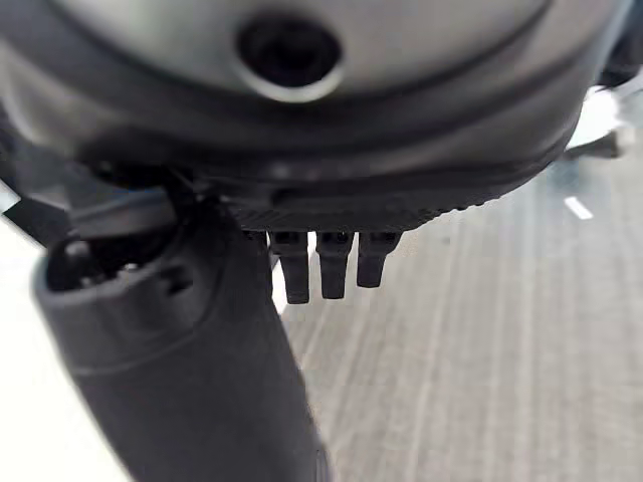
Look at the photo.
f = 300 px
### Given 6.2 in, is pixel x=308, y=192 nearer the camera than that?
yes

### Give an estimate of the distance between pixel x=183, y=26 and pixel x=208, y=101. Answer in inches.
It comes to 0.4 in.

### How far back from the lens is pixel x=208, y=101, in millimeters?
Depth: 47 mm.

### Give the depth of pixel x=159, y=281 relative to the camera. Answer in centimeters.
Looks like 5.3 cm.

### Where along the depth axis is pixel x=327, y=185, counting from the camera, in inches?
Somewhere near 2.4 in.

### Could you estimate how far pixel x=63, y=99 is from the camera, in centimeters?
Approximately 4.5 cm.

